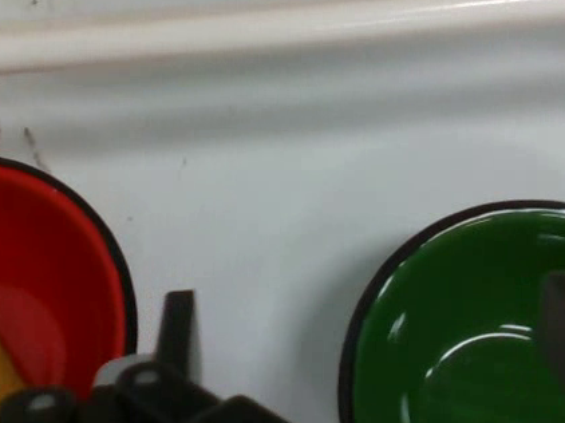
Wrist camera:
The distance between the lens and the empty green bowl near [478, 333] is 33 cm.
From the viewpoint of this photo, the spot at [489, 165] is 38 cm away.
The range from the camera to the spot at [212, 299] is 35 cm.
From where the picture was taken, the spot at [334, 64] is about 39 cm away.
